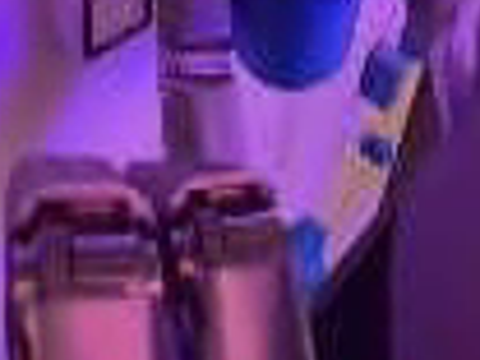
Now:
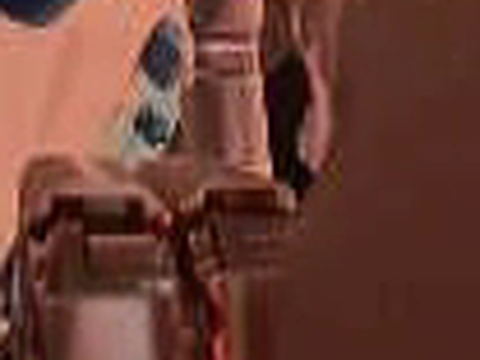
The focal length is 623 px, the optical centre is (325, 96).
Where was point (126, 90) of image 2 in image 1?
[348, 114]
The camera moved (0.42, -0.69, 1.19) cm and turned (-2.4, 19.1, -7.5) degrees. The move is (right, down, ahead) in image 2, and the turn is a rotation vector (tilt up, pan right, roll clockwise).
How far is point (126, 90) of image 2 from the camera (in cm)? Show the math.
Match in image 1: (348, 114)
Lens distortion: too large to triangulate
Estimated depth ≈ 30.3 cm
